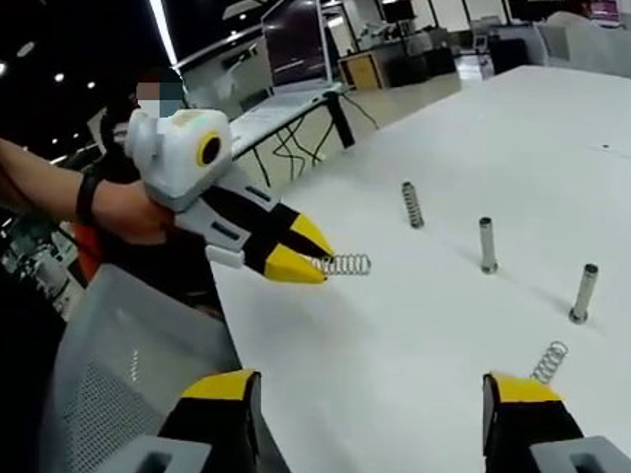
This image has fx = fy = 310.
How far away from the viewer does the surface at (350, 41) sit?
Depth: 499.6 centimetres.
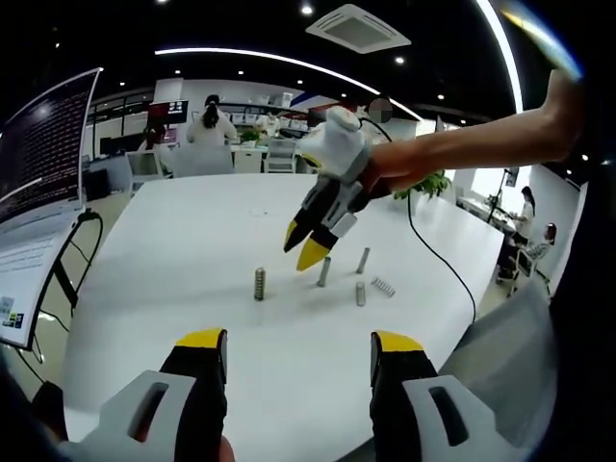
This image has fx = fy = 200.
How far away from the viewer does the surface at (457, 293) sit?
Depth: 37.8 centimetres.
